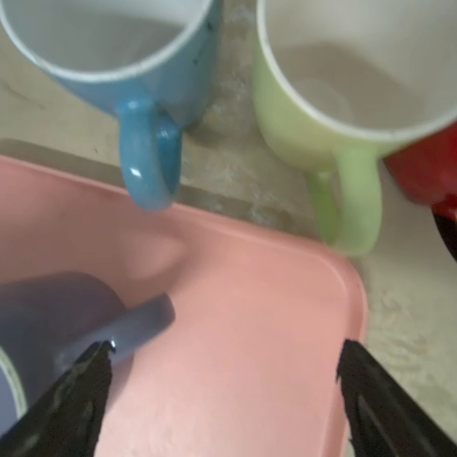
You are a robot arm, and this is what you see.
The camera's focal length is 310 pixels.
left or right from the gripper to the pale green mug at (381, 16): right
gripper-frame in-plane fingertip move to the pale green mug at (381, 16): right 7.0 centimeters and up 8.8 centimeters
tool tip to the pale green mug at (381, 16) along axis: 9.2 centimeters
